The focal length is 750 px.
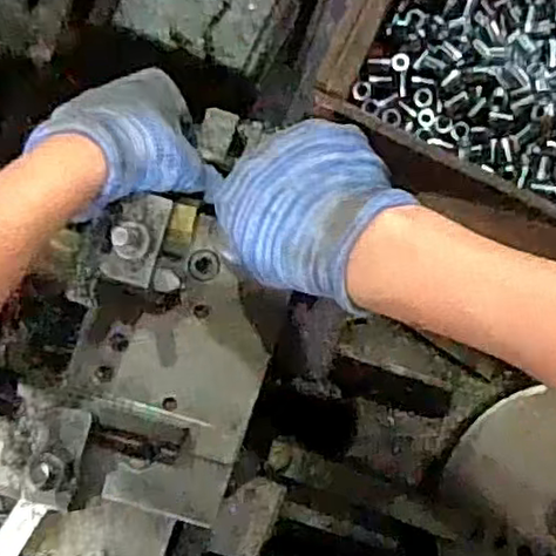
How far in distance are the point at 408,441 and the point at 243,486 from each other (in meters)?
0.130

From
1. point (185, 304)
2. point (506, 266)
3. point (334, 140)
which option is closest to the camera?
point (506, 266)

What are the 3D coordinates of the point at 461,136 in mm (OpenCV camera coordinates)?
(154, -118, 620)

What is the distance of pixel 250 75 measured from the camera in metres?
0.955

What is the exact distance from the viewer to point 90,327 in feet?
1.497

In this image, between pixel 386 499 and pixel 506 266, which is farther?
pixel 386 499

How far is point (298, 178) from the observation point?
37.6 centimetres

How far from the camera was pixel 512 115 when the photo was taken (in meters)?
0.599

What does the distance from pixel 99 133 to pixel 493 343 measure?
0.219 meters

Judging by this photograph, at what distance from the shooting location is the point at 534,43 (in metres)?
0.600

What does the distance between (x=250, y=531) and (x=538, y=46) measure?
1.436 ft

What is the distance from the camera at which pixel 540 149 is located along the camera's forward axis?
60.3 cm

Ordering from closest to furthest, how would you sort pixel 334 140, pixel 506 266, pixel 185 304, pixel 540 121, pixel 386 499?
pixel 506 266
pixel 334 140
pixel 185 304
pixel 386 499
pixel 540 121

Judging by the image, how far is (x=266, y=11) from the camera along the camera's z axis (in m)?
0.956

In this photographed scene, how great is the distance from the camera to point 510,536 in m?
0.494

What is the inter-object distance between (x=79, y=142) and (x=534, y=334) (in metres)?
0.234

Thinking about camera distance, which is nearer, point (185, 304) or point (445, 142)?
point (185, 304)

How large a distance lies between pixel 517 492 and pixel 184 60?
705 mm

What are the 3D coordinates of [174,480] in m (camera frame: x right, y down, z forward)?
(-0.061, 0.122, 0.454)

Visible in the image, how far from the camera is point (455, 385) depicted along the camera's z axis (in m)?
0.544

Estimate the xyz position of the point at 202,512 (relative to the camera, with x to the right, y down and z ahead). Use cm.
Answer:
(-4.5, 14.3, 45.9)

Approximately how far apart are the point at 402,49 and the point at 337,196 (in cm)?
31.8

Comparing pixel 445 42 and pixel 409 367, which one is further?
pixel 445 42
